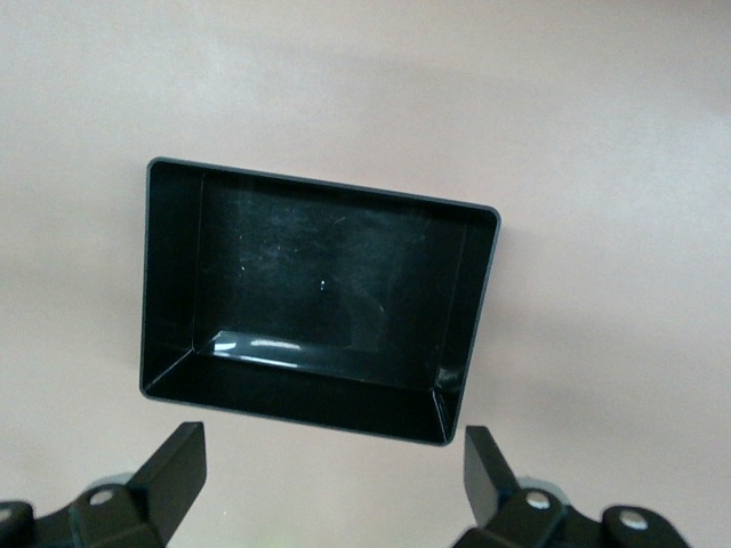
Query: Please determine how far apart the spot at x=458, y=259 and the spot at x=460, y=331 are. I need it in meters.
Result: Around 0.086m.
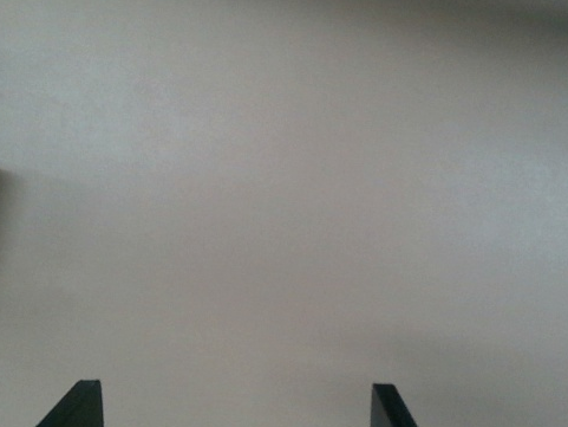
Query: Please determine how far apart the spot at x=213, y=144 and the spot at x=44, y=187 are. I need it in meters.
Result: Around 0.224m.
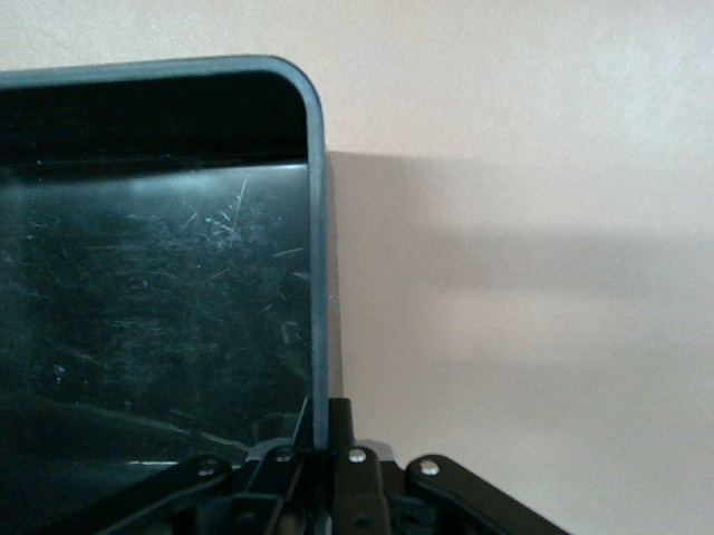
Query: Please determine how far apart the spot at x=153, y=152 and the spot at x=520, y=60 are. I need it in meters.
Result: Around 0.172m.
